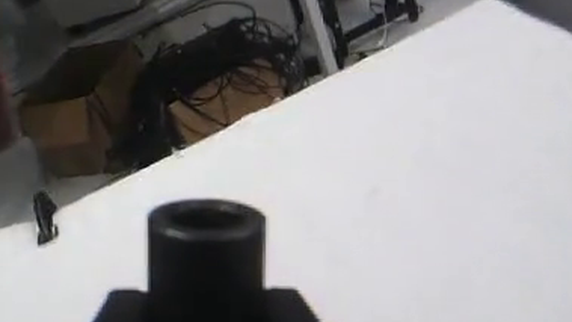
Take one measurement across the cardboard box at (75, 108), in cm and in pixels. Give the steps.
Physical size: about 41.3 cm
Edges: (48, 171), (103, 45)
Size in the image = sqrt((103 - 48)^2 + (171 - 45)^2) = 137 px
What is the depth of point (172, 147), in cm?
194.3
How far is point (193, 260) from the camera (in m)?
0.101
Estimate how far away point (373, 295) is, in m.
0.534
